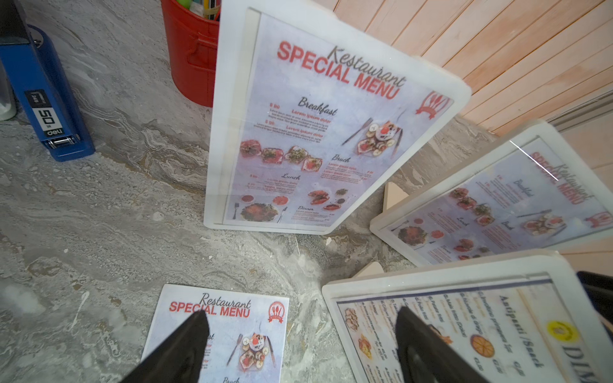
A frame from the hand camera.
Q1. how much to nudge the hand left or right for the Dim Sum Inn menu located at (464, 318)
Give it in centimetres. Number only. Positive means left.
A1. -12.6

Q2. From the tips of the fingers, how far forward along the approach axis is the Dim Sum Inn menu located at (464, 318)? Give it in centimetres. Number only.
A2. 4.5

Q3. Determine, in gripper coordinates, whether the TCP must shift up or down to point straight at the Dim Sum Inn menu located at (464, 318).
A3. down

